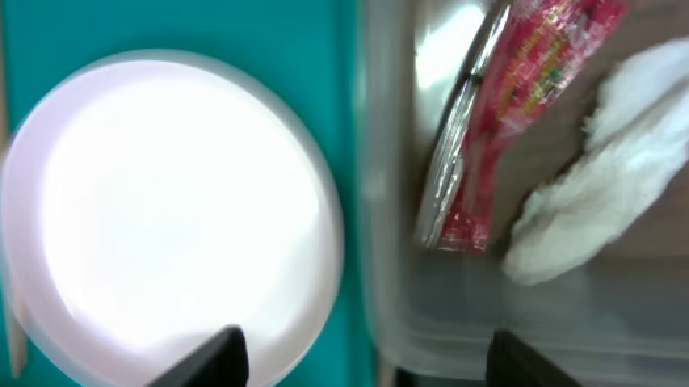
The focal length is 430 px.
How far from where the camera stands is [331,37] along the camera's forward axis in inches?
8.17

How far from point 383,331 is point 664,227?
0.148 meters

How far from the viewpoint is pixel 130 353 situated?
24.6cm

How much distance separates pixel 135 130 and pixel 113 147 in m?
0.017

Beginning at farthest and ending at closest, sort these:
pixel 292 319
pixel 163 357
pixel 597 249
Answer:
pixel 163 357, pixel 292 319, pixel 597 249

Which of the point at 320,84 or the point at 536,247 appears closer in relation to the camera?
the point at 536,247

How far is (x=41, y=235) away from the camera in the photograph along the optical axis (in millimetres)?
237

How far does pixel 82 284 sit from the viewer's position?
24.2cm

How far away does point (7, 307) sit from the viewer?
0.853 ft

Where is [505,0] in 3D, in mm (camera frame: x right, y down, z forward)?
(72, -86, 185)

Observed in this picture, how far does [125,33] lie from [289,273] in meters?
0.151

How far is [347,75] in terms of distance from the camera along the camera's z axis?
0.209 metres

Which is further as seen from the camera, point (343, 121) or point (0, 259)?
point (0, 259)

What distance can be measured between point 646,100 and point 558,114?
0.034m

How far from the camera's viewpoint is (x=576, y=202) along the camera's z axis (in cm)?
18.8

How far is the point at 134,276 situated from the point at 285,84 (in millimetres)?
134

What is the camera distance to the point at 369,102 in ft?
0.690

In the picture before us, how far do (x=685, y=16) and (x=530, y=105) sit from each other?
0.263 ft

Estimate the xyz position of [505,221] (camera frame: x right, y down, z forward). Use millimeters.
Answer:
(80, 14, 206)

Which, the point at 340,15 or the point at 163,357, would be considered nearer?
the point at 340,15

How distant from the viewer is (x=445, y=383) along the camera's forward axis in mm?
223

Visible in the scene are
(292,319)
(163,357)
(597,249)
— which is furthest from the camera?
(163,357)

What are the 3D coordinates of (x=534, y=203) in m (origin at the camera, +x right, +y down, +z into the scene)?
(0.090, 0.005, 0.197)
